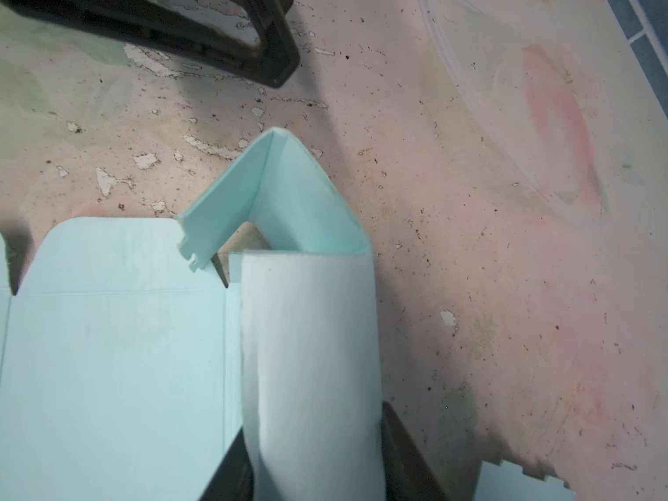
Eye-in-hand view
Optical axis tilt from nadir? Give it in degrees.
24 degrees

